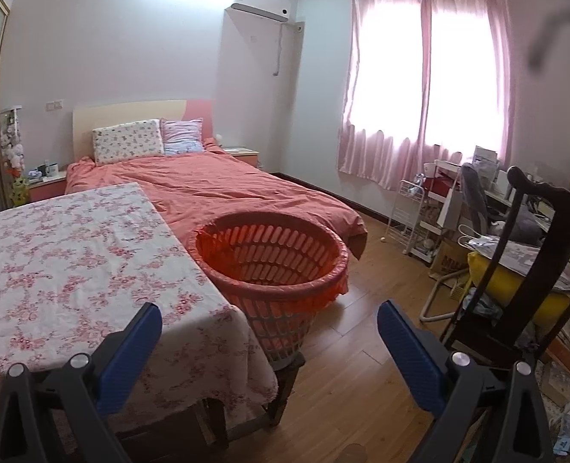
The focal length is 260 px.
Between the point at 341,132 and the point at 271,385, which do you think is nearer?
the point at 271,385

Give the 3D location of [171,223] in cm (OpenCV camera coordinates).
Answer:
(-46.2, -3.5, 100.4)

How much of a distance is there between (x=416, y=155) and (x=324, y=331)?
1799mm

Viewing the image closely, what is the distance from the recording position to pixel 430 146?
2.002 metres

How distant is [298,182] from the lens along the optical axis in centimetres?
343.7

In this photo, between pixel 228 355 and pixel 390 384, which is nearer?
pixel 228 355

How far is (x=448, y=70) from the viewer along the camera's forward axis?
164.7 cm

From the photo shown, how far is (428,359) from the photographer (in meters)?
0.072

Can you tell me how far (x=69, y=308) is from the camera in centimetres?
22.1

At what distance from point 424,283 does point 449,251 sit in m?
0.296

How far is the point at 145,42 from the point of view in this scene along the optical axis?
183.5 centimetres

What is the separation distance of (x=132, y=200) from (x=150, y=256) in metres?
0.267

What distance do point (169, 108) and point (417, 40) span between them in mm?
2534

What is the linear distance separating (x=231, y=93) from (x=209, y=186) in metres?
1.794

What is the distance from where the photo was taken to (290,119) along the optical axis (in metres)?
3.289

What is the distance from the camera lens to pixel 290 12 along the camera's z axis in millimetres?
2628

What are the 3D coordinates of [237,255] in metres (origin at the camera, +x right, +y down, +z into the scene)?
(-0.106, 0.054, 0.578)

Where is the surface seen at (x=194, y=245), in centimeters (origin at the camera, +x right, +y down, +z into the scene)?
(-14.7, 2.3, 41.1)

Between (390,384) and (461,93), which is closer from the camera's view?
(390,384)

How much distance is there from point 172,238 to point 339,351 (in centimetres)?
98.6

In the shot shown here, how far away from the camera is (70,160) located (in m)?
1.830

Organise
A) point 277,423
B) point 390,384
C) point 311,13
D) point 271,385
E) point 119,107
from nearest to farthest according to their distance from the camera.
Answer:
point 271,385, point 277,423, point 390,384, point 119,107, point 311,13

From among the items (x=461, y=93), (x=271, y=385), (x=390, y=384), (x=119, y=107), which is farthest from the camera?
(x=119, y=107)
